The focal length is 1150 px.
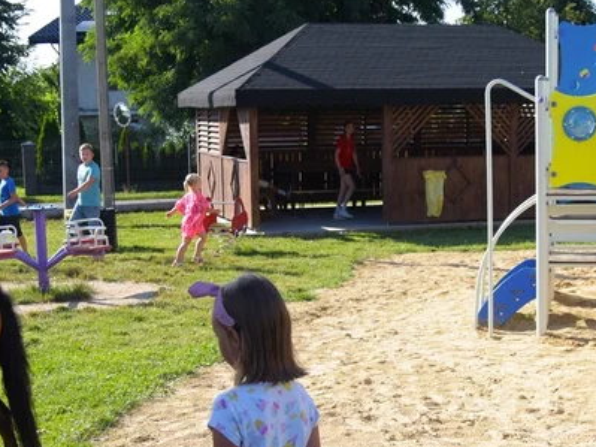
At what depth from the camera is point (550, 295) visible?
10176mm

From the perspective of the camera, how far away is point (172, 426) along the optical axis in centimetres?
728

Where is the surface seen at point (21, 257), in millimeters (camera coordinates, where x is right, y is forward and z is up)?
(-3208, 13723, -416)

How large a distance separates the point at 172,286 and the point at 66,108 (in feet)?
26.2

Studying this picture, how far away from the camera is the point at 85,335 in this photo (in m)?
10.5

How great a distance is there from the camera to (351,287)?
43.4 ft

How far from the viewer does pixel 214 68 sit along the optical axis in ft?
105

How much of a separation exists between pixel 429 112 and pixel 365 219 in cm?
240

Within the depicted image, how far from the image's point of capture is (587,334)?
987 centimetres

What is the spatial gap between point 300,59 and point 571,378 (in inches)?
555

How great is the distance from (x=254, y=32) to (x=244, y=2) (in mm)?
873

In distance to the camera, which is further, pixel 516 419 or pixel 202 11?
pixel 202 11

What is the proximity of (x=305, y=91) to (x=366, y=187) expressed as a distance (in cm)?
593

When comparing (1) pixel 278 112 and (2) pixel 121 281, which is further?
(1) pixel 278 112

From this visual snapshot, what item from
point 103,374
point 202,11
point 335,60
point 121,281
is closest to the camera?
point 103,374

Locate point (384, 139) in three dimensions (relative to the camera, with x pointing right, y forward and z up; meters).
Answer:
(1.56, 20.84, 1.49)

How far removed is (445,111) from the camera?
75.4 ft

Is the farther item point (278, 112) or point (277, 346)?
point (278, 112)

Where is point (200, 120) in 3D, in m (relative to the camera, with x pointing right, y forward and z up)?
(-2.20, 26.96, 2.33)

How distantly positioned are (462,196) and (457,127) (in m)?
2.60

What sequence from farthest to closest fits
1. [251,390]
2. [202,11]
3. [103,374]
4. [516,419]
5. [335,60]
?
1. [202,11]
2. [335,60]
3. [103,374]
4. [516,419]
5. [251,390]

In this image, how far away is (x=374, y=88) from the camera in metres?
20.3

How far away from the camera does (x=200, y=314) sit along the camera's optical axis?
11.6 m
